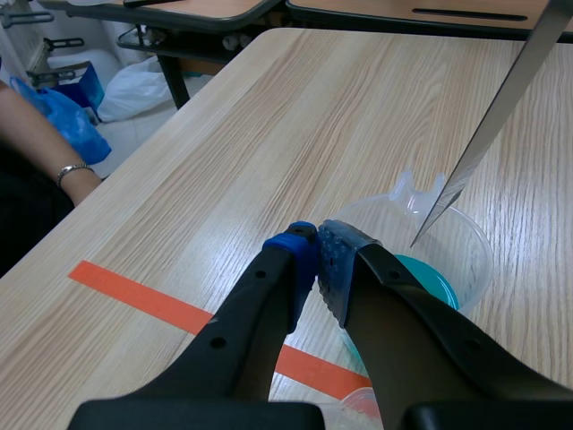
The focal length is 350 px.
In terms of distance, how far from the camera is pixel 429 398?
7.1 cm

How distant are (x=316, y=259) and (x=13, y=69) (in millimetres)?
2167

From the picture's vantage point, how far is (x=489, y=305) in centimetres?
25.8

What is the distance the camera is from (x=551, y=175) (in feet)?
1.081

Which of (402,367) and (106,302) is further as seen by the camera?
(106,302)

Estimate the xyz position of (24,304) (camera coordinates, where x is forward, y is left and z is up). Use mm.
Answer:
(314, 238, -73)

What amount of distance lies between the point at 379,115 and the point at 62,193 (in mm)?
492

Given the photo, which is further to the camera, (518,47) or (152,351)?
(518,47)

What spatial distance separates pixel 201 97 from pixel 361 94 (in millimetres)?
225

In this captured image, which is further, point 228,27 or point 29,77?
point 29,77

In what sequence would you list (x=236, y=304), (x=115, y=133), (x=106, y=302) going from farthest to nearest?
1. (x=115, y=133)
2. (x=106, y=302)
3. (x=236, y=304)

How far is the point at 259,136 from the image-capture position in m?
0.426

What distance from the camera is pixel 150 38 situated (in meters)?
1.017

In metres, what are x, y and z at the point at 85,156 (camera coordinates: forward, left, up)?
(1.555, 0.907, 0.297)

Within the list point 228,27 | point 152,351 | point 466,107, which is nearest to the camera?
point 152,351

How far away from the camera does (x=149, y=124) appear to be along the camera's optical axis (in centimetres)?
173.1

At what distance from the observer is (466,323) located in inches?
2.88

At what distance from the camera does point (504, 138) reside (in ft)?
1.209

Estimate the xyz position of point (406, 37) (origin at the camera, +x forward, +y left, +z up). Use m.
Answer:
(0.538, -0.180, 0.286)

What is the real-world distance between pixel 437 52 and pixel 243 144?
0.316 m

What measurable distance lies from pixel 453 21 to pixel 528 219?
39.4 cm

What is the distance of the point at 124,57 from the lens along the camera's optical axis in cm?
194.9

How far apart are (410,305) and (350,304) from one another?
29 millimetres
